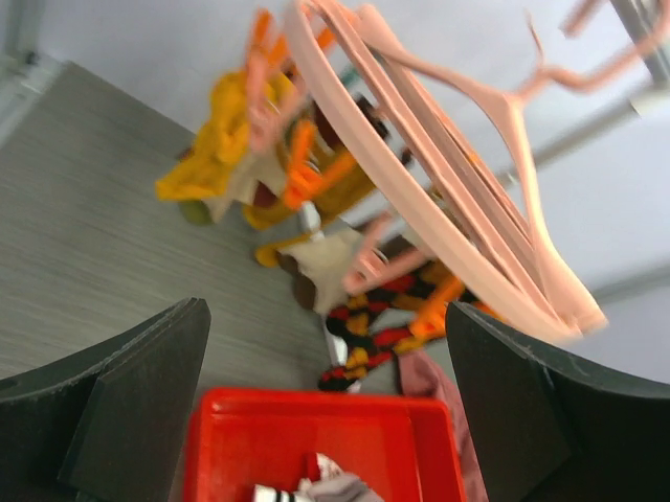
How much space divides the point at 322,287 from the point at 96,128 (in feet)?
1.341

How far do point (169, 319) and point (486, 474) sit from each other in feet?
0.317

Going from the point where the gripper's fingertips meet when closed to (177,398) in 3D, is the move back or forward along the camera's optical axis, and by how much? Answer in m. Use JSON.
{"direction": "back", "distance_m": 0.032}

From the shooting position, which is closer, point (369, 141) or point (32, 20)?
point (369, 141)

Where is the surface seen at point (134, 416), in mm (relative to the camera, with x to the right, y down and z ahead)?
(-45, 37, 92)

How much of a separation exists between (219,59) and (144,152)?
0.582 ft

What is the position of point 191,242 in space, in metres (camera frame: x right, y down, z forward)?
(-0.213, -0.017, 0.604)

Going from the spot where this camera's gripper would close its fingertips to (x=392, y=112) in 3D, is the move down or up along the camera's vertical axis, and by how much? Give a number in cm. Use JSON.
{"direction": "up", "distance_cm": 11.7}

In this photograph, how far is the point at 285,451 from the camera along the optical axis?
55.4cm

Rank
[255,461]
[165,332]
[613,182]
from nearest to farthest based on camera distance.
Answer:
1. [165,332]
2. [255,461]
3. [613,182]

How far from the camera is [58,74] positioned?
579mm

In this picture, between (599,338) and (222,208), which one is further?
(599,338)

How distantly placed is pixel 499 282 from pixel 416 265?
28.9 cm

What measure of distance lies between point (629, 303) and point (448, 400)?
1.668 ft

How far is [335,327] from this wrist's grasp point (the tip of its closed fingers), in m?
0.504

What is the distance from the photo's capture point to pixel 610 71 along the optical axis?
276 millimetres

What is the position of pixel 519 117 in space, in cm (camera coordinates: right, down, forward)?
(13.7, -10.2, 30.5)

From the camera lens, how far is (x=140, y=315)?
51.3 cm

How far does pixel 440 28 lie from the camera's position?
1.755ft

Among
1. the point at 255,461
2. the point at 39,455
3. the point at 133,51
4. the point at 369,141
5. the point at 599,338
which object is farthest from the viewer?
the point at 599,338

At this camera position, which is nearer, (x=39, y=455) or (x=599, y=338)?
(x=39, y=455)

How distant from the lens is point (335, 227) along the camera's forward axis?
83.4cm

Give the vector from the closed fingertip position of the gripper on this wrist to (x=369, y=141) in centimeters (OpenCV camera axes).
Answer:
(2.0, -7.4, 5.7)

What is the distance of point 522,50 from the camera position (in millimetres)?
548

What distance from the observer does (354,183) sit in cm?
53.9

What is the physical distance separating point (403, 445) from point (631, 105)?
1.915 ft

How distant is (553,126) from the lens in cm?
64.1
